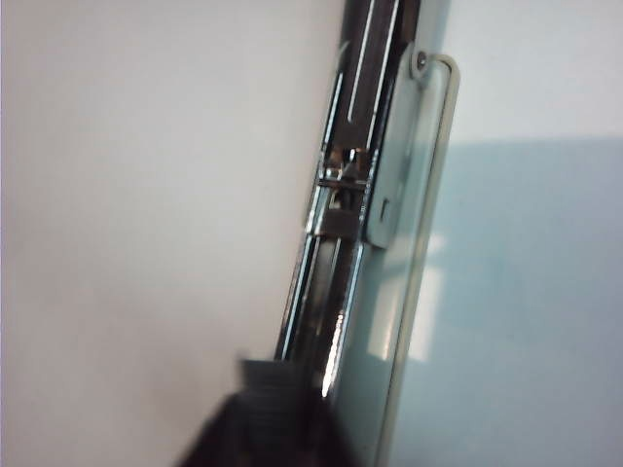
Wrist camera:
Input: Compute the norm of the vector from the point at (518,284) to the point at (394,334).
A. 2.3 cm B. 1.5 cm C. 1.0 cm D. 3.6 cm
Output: D.
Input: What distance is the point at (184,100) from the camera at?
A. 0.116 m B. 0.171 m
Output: B.
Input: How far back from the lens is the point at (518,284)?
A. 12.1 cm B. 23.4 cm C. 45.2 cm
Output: A.
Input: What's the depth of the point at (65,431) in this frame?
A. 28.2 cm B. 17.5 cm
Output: B.
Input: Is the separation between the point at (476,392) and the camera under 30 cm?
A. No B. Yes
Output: B.
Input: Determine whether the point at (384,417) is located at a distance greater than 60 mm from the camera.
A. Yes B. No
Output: A.
